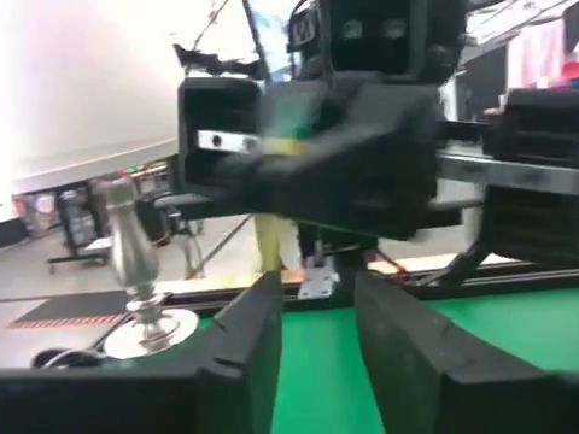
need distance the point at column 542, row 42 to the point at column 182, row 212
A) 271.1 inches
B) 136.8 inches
B)

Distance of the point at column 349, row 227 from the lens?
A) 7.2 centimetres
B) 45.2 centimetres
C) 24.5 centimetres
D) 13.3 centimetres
D)

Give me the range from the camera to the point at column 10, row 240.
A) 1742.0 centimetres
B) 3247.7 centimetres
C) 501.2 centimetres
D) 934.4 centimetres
C)

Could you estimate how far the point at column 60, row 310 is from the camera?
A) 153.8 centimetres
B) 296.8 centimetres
B)

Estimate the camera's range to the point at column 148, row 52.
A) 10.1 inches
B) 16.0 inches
B)

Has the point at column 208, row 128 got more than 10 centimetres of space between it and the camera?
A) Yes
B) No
A)

